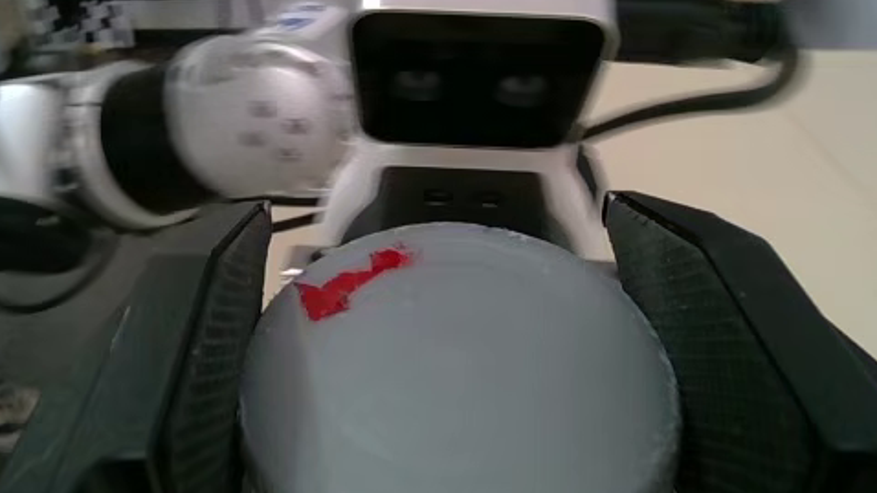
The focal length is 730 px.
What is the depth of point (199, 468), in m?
0.065
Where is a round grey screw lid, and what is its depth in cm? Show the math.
Pixel: (461, 411)
Edges: (243, 409), (677, 412)
Apparent size = sqrt((677 - 243)^2 + (412 - 409)^2) = 434 px
Real size ≈ 4.5 cm
Depth = focal length * real size / apparent size = 730 * 4.5 / 434 = 7.6 cm
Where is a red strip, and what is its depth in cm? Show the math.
Pixel: (323, 301)
Edges: (304, 303), (412, 261)
Apparent size = sqrt((412 - 304)^2 + (303 - 261)^2) = 116 px
Real size ≈ 1.4 cm
Depth = focal length * real size / apparent size = 730 * 1.4 / 116 = 8.8 cm
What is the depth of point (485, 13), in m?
0.116
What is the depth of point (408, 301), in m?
0.085
